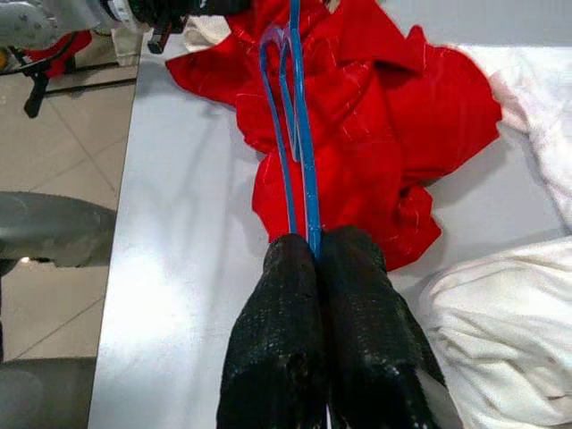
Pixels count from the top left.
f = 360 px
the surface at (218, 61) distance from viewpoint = 0.376 m
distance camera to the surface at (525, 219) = 0.282 m
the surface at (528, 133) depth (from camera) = 0.324 m
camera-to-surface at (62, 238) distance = 0.451 m
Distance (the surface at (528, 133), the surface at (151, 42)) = 0.354 m
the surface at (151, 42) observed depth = 0.332 m
